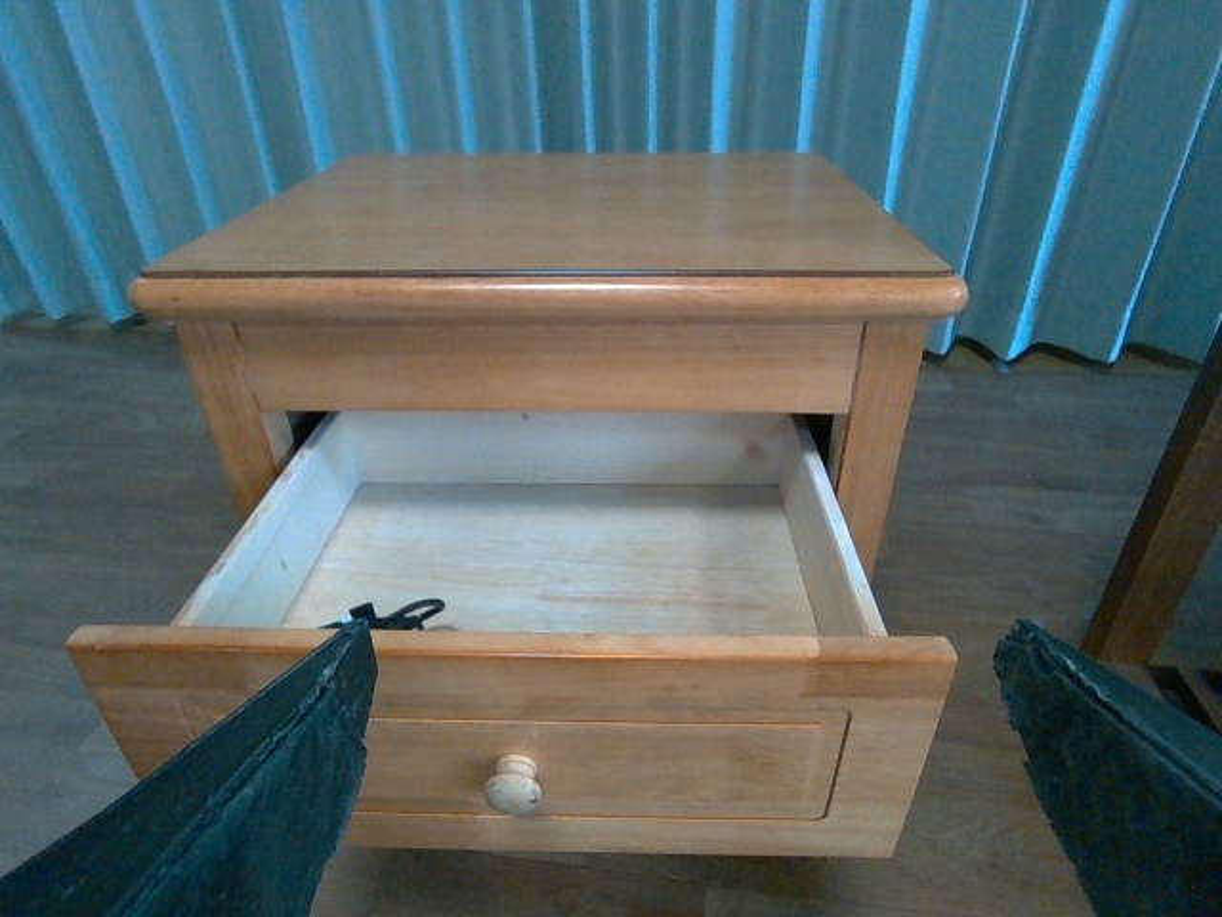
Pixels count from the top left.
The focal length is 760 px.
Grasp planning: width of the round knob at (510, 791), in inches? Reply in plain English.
For the round knob at (510, 791), the width is 0.9 inches.
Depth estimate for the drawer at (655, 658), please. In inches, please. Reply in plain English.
Looking through the camera, the drawer at (655, 658) is about 12.1 inches away.
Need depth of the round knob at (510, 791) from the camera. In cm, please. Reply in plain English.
The estimated depth of the round knob at (510, 791) from the camera is 32.8 centimetres.
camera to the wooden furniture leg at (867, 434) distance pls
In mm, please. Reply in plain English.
Seen from the camera, the wooden furniture leg at (867, 434) lies at a depth of 479 millimetres.
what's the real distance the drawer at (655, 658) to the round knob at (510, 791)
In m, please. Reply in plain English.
The direct distance between the drawer at (655, 658) and the round knob at (510, 791) works out to 0.091 metres.
